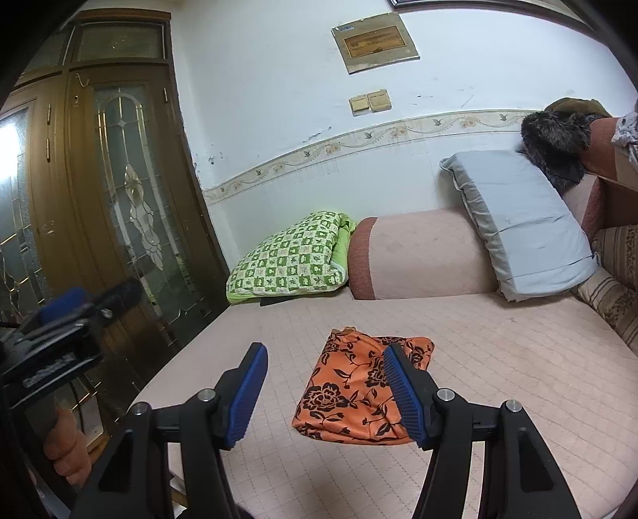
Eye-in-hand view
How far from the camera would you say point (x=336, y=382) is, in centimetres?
Approx. 43 centimetres.
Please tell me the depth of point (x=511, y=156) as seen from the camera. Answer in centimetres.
Approx. 62 centimetres.
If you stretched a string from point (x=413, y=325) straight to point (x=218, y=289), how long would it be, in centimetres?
Approx. 116 centimetres.
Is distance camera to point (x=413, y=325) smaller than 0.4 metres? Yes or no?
No.
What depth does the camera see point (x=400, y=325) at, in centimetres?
Approx. 63 centimetres.
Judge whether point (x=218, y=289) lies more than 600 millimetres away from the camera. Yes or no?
Yes.
